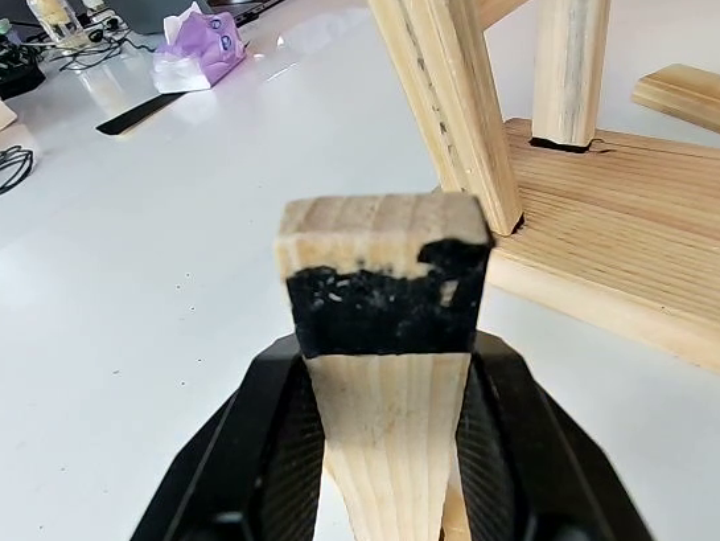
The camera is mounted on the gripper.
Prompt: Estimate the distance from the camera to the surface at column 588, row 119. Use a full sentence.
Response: The depth of the surface at column 588, row 119 is 25 centimeters.

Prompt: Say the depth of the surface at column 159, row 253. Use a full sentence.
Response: The picture puts the surface at column 159, row 253 at a depth of 34 centimeters.

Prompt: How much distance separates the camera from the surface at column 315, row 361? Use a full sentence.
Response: The camera is separated from the surface at column 315, row 361 by 7 centimeters.

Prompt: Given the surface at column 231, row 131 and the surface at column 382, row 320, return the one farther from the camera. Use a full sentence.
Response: Depth comparison of the surface at column 231, row 131 and the surface at column 382, row 320: the farther is the surface at column 231, row 131.

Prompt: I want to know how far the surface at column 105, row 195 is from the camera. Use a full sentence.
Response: In this image, the depth of the surface at column 105, row 195 is roughly 44 centimeters.

